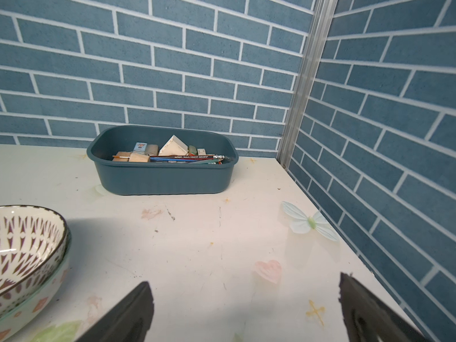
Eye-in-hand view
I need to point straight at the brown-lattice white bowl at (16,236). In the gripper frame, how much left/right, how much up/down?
It's 9.0 inches to the left and 1.9 inches down.
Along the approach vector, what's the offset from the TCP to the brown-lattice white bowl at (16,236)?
3.3 inches.
